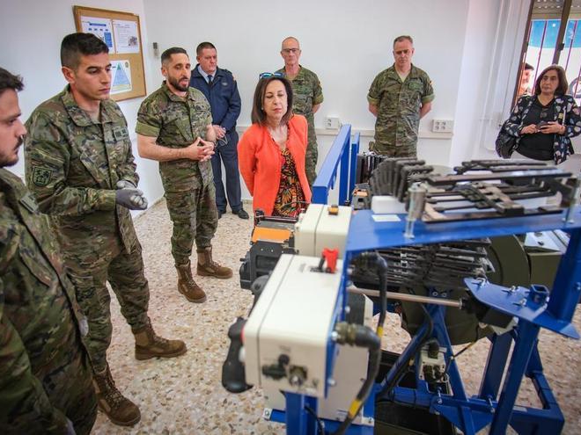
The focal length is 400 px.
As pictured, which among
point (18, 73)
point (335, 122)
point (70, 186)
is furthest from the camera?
point (335, 122)

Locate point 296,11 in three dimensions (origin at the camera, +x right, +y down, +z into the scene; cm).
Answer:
(5, -198, 384)

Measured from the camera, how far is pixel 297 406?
2.80 feet

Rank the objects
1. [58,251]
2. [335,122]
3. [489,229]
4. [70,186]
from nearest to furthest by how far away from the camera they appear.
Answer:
[489,229], [58,251], [70,186], [335,122]

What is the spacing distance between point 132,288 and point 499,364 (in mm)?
1593

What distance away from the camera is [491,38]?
3.84 metres

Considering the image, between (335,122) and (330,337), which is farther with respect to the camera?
(335,122)

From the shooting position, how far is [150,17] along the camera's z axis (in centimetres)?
400

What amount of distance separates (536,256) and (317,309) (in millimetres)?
1079

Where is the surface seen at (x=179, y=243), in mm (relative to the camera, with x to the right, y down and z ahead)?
(-731, 173, 2567)

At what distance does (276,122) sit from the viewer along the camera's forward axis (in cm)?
223

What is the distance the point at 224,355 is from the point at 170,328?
1.42 feet

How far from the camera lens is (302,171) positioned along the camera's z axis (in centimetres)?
224

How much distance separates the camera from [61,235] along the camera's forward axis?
1648mm

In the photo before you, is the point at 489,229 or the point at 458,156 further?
the point at 458,156

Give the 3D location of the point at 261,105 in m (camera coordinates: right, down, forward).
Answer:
(-0.16, -0.62, 2.18)

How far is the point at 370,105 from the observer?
391 centimetres

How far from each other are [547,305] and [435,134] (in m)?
3.21

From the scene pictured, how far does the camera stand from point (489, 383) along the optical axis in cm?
149

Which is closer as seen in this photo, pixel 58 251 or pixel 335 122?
pixel 58 251

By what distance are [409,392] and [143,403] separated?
123 centimetres

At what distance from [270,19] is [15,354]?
3775 mm

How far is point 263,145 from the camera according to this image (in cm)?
216
